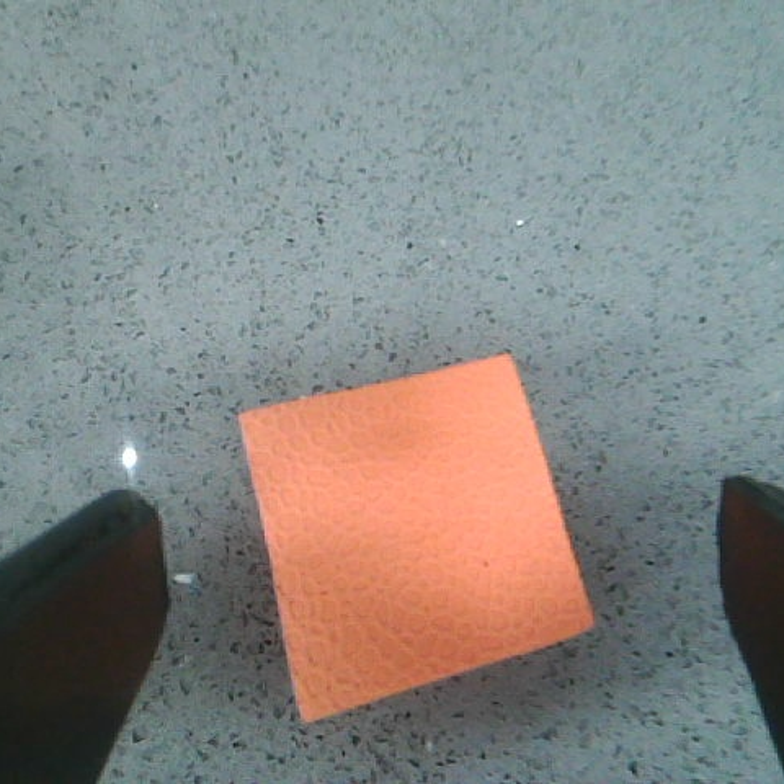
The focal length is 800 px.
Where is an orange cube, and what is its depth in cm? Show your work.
Location: (425, 567)
Endpoints: (376, 384), (449, 675)
Span in the image = sqrt((449 - 376)^2 + (675 - 384)^2) = 300 px
True span ≈ 5.9 cm
Depth = focal length * true span / span in the image = 800 * 5.9 / 300 = 15.7 cm
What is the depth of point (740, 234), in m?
0.271
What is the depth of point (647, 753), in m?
0.205
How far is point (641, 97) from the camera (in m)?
0.288
